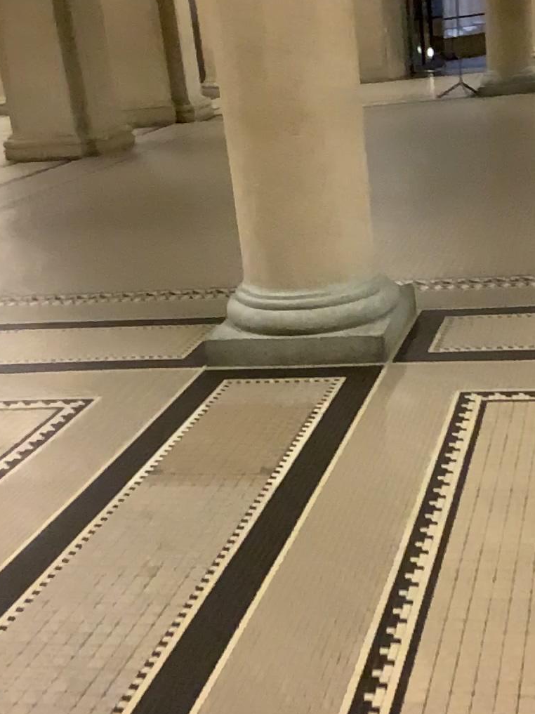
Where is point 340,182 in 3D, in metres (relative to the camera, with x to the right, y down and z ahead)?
(0.27, -0.65, 4.19)

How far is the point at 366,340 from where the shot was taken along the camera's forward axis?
168 inches

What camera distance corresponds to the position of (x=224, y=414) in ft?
12.4

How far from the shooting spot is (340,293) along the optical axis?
436 cm

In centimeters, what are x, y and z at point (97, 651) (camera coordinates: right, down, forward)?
(-38, 65, 249)

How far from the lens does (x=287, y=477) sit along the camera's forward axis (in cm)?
326

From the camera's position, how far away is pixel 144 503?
10.5ft

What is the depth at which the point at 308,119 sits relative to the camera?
4052mm

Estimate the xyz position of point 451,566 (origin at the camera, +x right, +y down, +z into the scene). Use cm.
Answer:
(44, 50, 263)

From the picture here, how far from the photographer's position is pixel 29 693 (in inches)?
93.2

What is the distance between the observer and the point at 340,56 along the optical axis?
4050 mm

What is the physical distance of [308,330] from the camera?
14.2 ft
